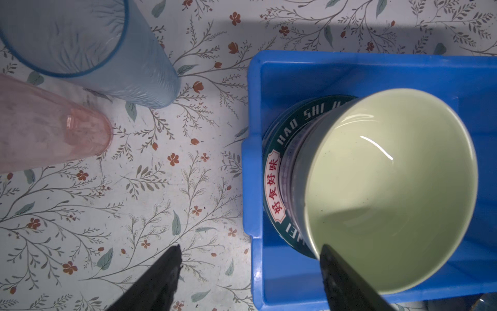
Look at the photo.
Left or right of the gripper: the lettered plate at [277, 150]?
Right
